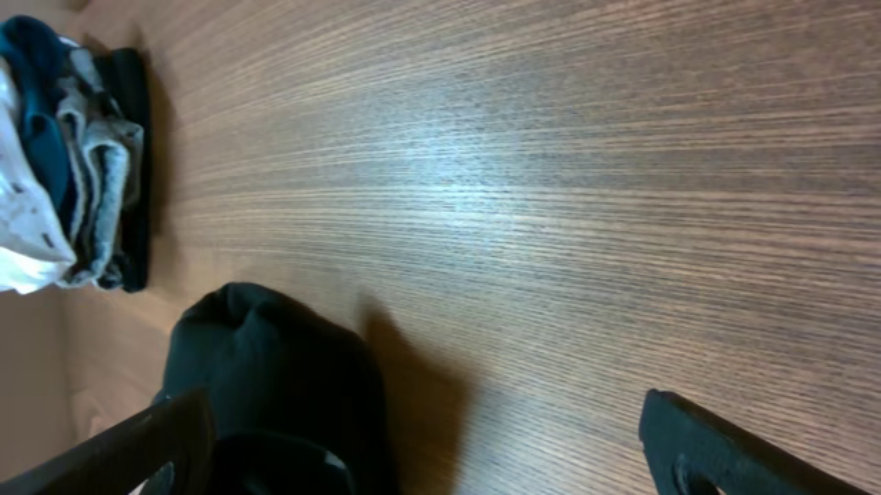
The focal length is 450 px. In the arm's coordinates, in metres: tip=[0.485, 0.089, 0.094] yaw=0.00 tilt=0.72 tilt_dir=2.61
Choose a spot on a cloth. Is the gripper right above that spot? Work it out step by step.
Cloth: at (102, 138)
Going straight down, the gripper lands at: (596, 316)
Error right in the picture ~ -0.426 m
Error up in the picture ~ 0.105 m
Picture right, in the arm's axes = (cos(yaw), sin(yaw)) = (cos(0.00), sin(0.00)) = (1.000, 0.000)
Picture up, in the arm's axes = (-sin(yaw), cos(yaw)) = (0.000, 1.000)
Move = error right * picture right + error up * picture up = -0.426 * (1.000, 0.000) + 0.105 * (0.000, 1.000) = (-0.426, 0.105) m
Goal = tip + move = (0.485, 0.089) + (-0.426, 0.105) = (0.059, 0.194) m
Length of the move = sqrt((-0.426)**2 + 0.105**2) = 0.439 m
Lined up (within 0.02 m)? 0.439 >= 0.02, so no
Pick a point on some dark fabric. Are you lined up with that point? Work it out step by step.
Dark fabric: at (285, 370)
Going straight down, the gripper lands at: (596, 316)
Error right in the picture ~ -0.136 m
Error up in the picture ~ -0.038 m
Picture right, in the arm's axes = (cos(yaw), sin(yaw)) = (cos(0.00), sin(0.00)) = (1.000, 0.000)
Picture up, in the arm's axes = (-sin(yaw), cos(yaw)) = (0.000, 1.000)
Move = error right * picture right + error up * picture up = -0.136 * (1.000, 0.000) + (-0.038) * (0.000, 1.000) = (-0.136, -0.038) m
Goal = tip + move = (0.485, 0.089) + (-0.136, -0.038) = (0.349, 0.051) m
Length of the move = sqrt((-0.136)**2 + (-0.038)**2) = 0.141 m
Lined up (within 0.02 m)? 0.141 >= 0.02, so no
